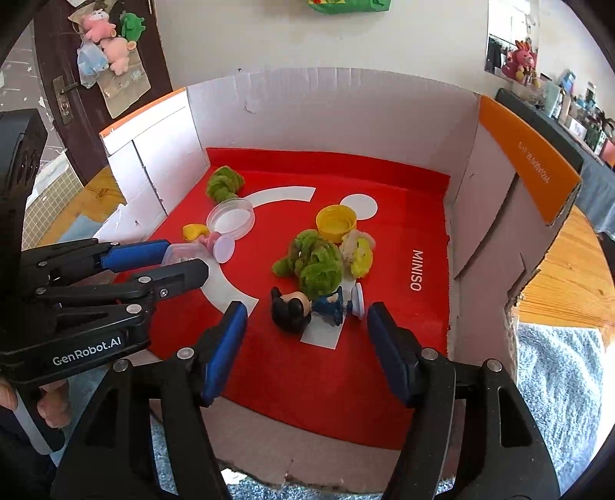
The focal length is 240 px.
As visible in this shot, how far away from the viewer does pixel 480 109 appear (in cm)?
11.7

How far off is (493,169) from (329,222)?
122 millimetres

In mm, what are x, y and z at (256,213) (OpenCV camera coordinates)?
(-43, -28, 201)

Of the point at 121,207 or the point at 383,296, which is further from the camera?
the point at 121,207

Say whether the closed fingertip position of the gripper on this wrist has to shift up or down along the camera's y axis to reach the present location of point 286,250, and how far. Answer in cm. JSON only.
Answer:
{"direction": "up", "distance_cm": 3.3}

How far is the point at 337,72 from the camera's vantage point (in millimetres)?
151

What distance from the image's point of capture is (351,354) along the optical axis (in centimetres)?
11.6

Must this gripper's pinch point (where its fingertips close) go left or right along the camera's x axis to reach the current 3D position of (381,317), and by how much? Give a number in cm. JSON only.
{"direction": "right", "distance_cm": 3.3}

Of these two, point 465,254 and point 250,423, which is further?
point 465,254

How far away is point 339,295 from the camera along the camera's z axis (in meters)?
0.122

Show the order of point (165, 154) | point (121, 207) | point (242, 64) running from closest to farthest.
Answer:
point (121, 207), point (165, 154), point (242, 64)

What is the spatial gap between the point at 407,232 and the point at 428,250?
0.023 meters

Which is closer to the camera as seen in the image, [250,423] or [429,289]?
[250,423]

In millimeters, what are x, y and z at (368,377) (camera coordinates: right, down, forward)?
(32, 68, 106)

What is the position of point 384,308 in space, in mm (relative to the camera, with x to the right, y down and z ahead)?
(37, 30, 106)

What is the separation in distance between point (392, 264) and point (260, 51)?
1.263 metres

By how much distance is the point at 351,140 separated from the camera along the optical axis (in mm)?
189

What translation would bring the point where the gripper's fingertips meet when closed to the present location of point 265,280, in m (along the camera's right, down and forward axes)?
(-0.028, -0.013, 0.027)

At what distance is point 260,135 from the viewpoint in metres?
0.214

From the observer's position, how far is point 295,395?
0.338ft

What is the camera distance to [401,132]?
0.545 ft

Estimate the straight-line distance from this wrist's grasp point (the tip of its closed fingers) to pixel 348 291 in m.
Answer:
0.030

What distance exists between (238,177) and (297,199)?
0.060 metres

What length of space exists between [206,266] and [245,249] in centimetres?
4.0

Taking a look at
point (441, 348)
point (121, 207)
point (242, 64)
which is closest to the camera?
point (441, 348)

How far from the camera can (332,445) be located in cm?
8.0

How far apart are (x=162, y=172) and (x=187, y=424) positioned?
223 millimetres
